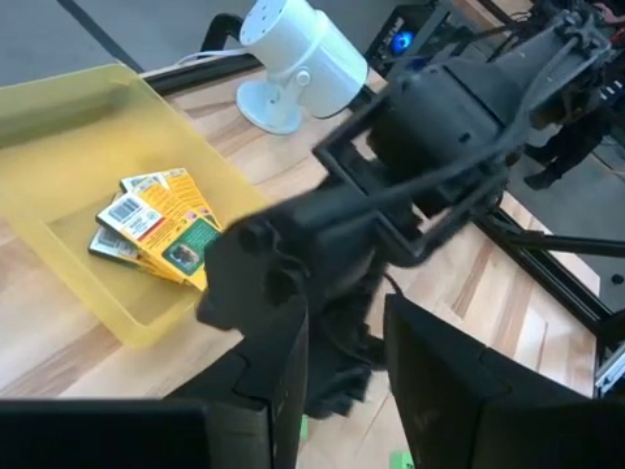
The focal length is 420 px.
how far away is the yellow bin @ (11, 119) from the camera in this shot Roughly 38.7 centimetres.
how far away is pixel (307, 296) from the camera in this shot Roughly 19.4 centimetres.
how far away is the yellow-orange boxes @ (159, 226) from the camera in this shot Roughly 40.1 centimetres.
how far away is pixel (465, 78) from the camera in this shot Roughly 24.3 centimetres.
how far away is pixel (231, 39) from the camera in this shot Roughly 67.7 centimetres.
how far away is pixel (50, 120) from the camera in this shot Roughly 42.3 centimetres.
